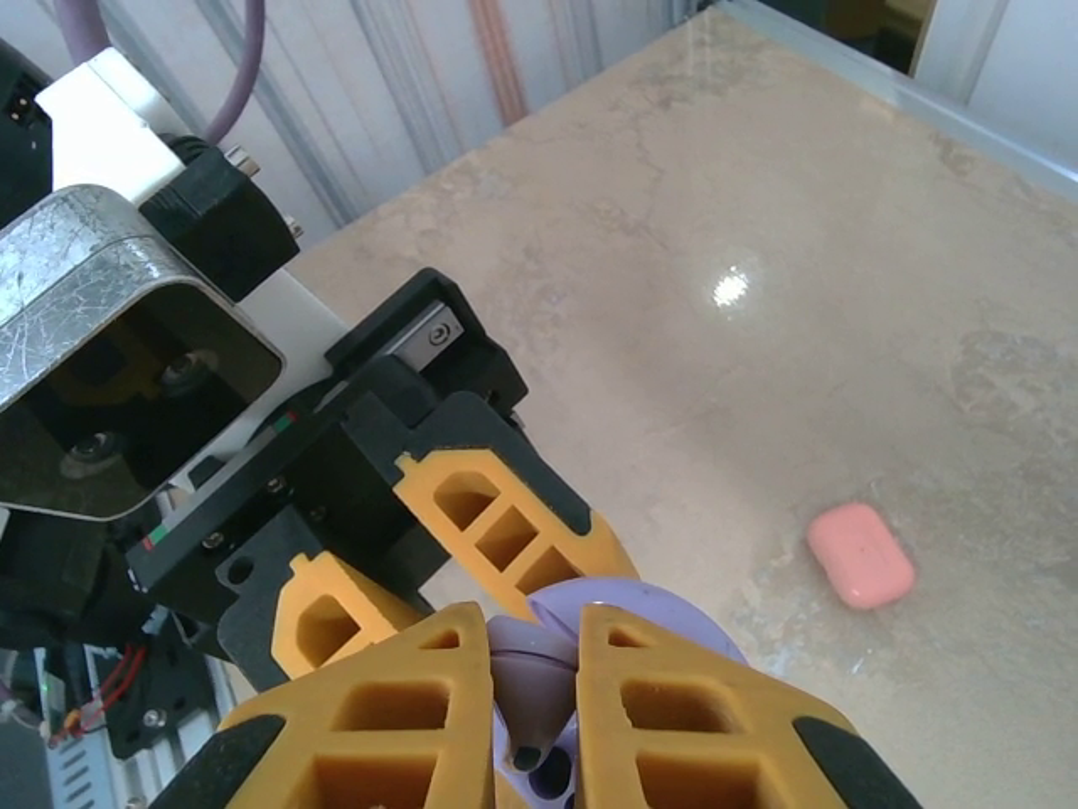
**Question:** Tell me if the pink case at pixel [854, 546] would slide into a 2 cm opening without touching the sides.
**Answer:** No

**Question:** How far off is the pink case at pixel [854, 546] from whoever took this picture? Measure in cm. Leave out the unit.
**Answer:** 38.8

